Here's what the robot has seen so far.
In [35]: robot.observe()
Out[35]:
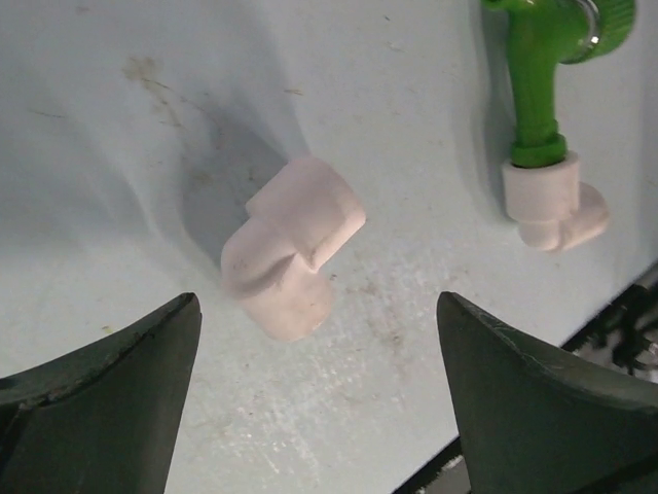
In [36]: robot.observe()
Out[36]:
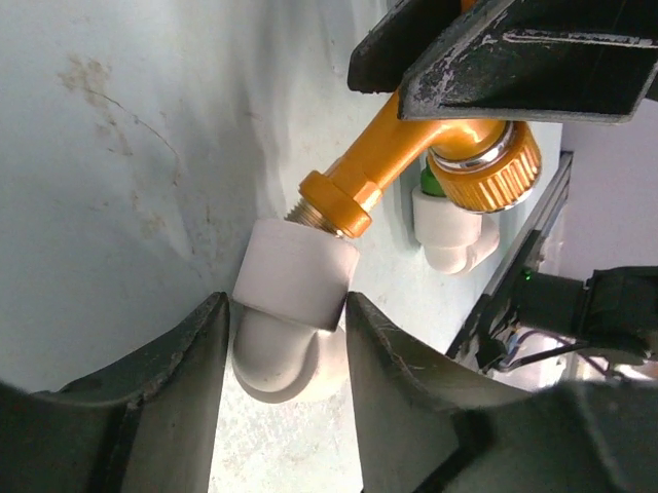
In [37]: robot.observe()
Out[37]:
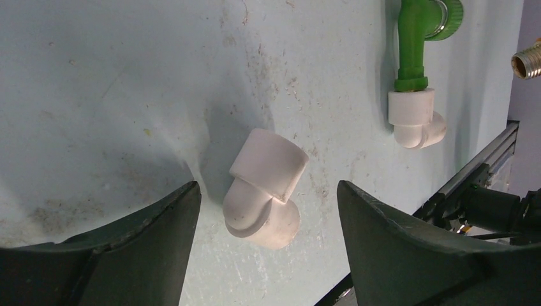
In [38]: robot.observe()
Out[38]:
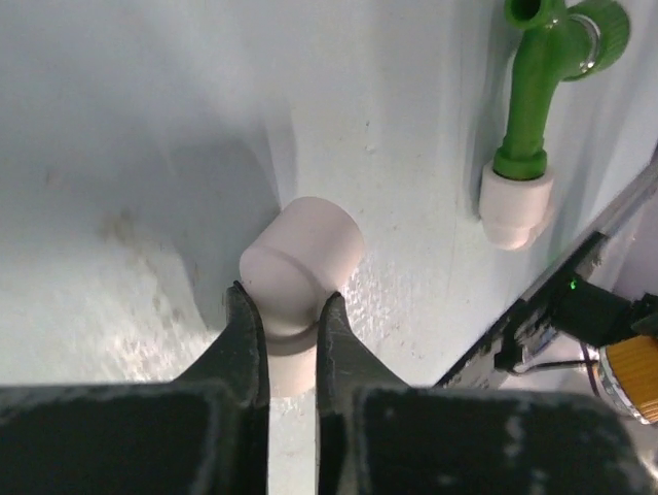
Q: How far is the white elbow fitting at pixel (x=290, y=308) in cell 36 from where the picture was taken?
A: Around 5.1 inches
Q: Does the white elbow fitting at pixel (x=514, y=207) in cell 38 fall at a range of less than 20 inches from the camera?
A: Yes
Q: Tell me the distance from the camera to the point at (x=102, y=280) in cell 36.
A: Around 4.5 inches
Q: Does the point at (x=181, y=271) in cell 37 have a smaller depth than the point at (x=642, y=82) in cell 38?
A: Yes
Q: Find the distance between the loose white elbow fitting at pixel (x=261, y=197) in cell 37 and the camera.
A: Around 5.7 inches
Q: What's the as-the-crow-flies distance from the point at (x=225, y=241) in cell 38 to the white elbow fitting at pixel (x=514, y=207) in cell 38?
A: Around 6.8 inches
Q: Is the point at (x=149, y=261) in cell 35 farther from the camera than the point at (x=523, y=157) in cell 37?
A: No
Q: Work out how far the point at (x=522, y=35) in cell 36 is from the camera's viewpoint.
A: Around 5.0 inches
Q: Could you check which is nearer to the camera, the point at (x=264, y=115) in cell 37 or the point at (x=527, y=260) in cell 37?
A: The point at (x=527, y=260) in cell 37
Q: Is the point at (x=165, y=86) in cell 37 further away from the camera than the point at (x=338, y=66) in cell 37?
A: No
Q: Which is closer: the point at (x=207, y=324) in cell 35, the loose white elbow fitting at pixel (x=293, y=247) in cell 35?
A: The loose white elbow fitting at pixel (x=293, y=247) in cell 35
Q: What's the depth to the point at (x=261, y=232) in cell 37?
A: Around 5.7 inches
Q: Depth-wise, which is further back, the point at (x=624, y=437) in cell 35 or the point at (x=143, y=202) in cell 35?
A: The point at (x=143, y=202) in cell 35
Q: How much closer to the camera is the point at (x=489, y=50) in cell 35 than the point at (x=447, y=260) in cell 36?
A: 1.5 inches
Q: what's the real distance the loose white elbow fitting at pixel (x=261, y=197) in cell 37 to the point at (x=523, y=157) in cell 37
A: Around 29.5 inches
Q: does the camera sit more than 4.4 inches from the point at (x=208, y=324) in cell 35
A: Yes
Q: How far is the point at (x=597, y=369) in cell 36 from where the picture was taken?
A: Around 18.6 inches
